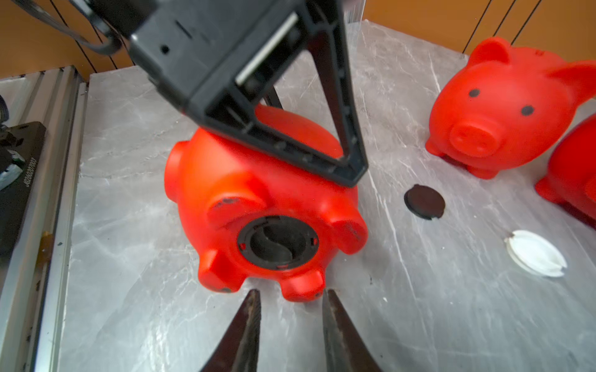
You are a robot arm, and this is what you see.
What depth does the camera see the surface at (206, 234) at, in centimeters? About 10.3 centimeters from the camera.
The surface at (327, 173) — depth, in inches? I'd say 3.8 inches.
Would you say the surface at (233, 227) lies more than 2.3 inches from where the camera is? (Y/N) Y
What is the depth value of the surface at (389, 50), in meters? 0.467 meters.
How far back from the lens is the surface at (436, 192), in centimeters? Approximately 20.4 centimeters.
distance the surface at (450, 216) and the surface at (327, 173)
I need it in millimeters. Around 170 millimeters, point to point.
